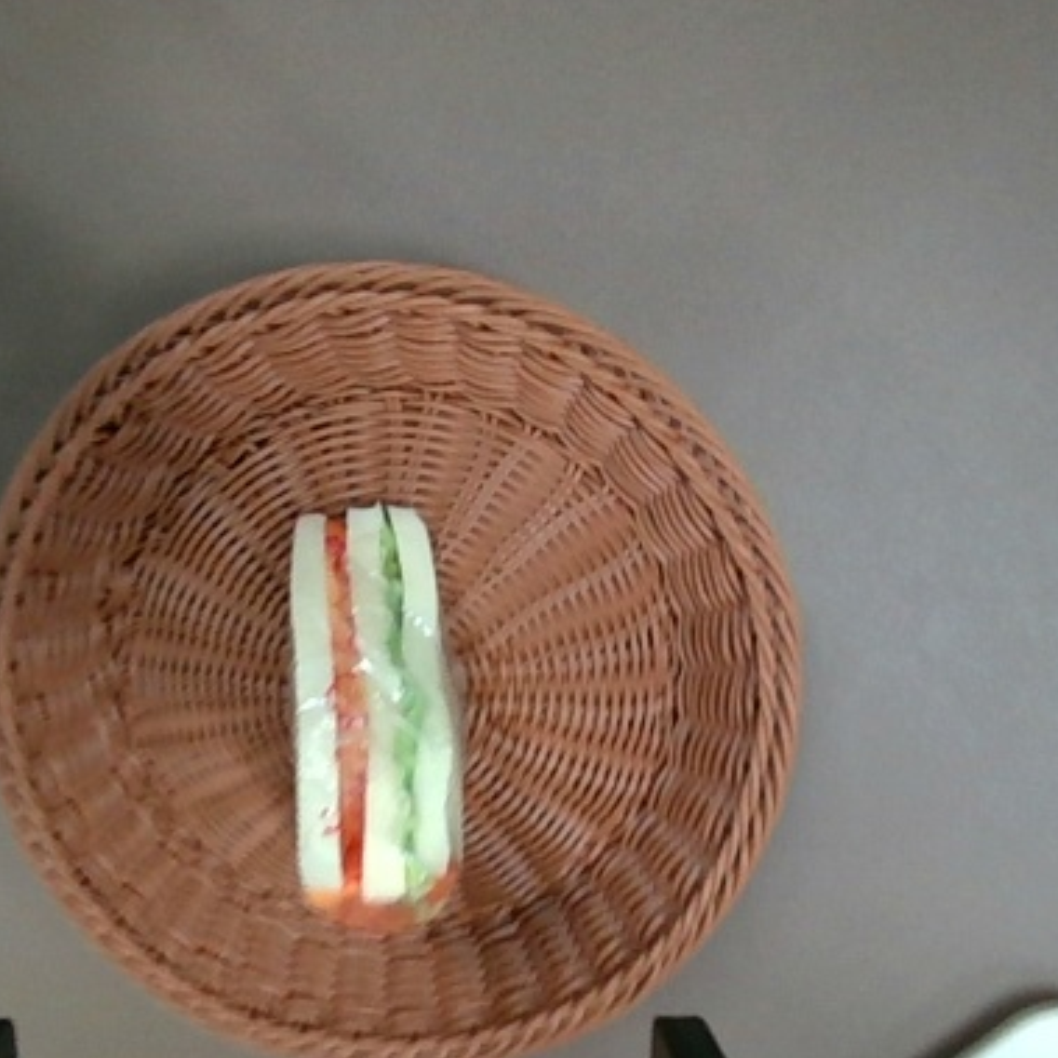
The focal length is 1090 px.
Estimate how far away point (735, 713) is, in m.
0.386
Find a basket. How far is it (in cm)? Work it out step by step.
Location: (124, 495)
Edges: (53, 417), (719, 916)
Apparent size = √((719 - 53)² + (916 - 417)²) = 832 px
Actual size ≈ 29.0 cm
Distance from the camera = focal length · actual size / apparent size = 1090 · 29.0 / 832 = 38.0 cm
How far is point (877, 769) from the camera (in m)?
0.428
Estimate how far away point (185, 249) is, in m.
0.398
